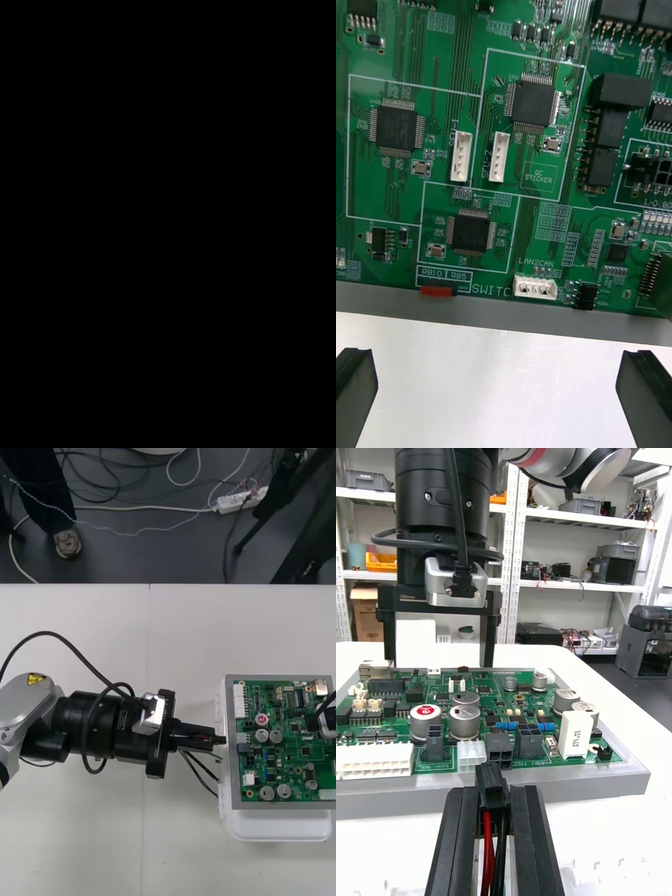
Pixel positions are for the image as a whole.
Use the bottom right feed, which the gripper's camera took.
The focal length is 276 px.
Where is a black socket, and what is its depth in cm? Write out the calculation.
Position in the image: (499, 747)
Edges: (486, 751), (512, 751)
Size in the image = 512 - 486 = 26 px
Physical size ≈ 1.4 cm
Depth = focal length * physical size / size in the image = 276 * 1.4 / 26 = 14.9 cm
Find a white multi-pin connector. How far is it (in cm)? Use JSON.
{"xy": [370, 760], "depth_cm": 13.8}
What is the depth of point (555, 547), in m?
2.85
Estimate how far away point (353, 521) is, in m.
2.28
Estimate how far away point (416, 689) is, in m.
0.22
